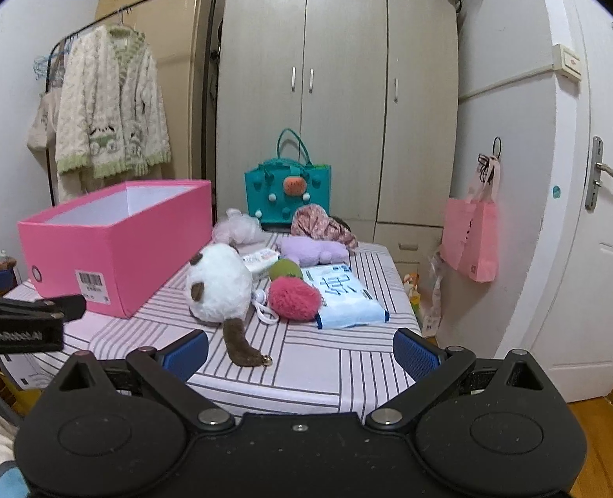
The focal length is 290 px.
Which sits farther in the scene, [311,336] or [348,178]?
[348,178]

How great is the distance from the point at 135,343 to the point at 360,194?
42.95 inches

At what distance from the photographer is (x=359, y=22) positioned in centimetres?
93.7

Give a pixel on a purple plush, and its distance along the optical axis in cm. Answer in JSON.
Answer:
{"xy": [310, 250], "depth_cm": 42.2}

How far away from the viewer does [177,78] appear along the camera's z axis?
1.09 m

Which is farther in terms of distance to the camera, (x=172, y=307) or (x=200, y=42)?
(x=200, y=42)

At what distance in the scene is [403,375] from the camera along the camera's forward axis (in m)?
0.23

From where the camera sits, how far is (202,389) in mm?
207

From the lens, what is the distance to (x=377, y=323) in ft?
1.01

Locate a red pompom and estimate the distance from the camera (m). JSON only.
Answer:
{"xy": [294, 299], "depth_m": 0.284}

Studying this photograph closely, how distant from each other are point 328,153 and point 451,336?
91.1 centimetres

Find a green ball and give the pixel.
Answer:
[285,268]

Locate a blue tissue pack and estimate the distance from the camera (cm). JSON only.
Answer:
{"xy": [343, 297], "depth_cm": 33.0}

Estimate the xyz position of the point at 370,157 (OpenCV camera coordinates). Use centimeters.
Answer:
(26.4, -38.0, 115.1)

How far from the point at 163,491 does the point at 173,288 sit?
0.34m

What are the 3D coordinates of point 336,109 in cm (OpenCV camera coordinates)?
(12.3, -56.0, 108.1)

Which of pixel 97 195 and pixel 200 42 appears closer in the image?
pixel 97 195

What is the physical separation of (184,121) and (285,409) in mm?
1314

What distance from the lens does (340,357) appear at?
25.3cm

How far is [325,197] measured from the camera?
1.02 metres

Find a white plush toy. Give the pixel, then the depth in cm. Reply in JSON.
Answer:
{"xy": [218, 286], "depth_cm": 26.3}

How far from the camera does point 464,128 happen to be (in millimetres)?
1086
